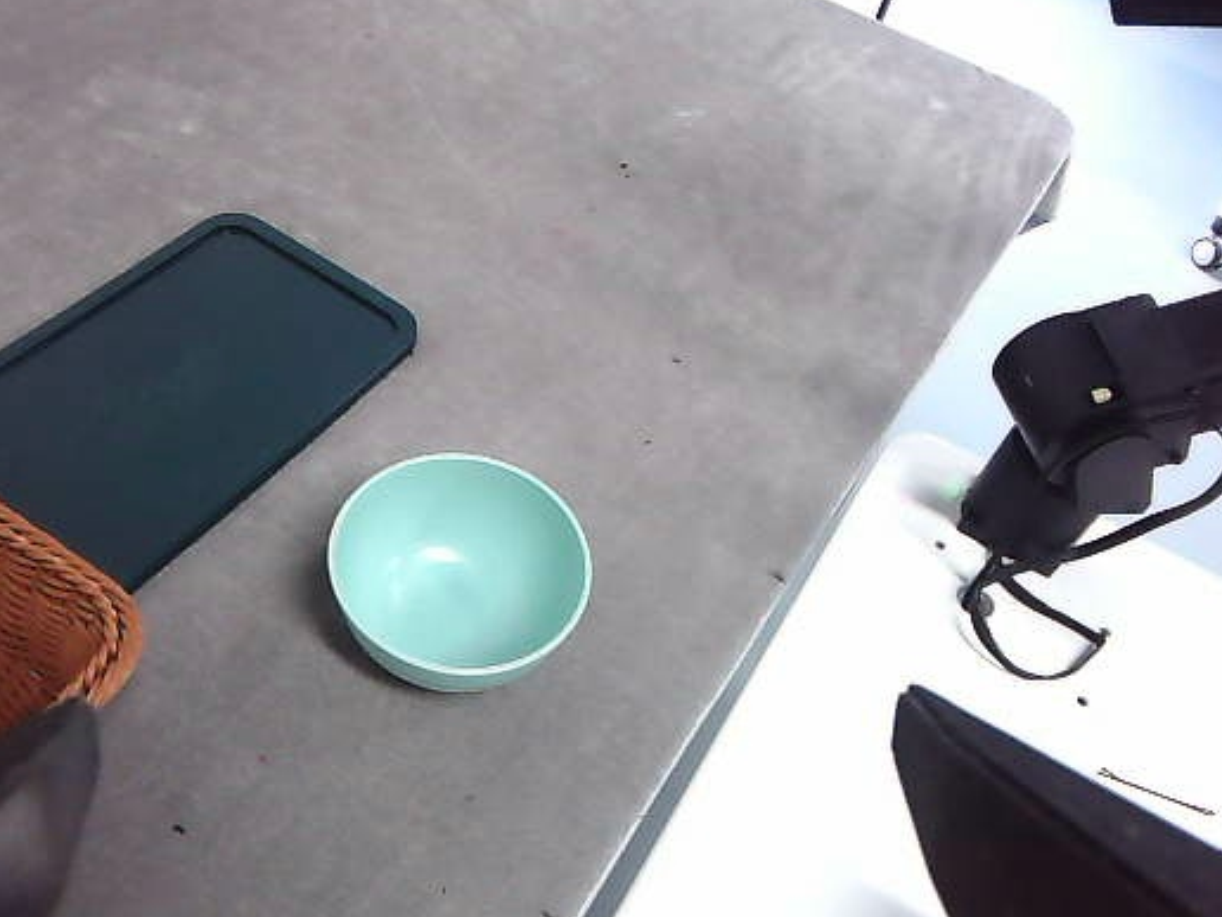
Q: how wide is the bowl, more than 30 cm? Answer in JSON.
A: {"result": false}
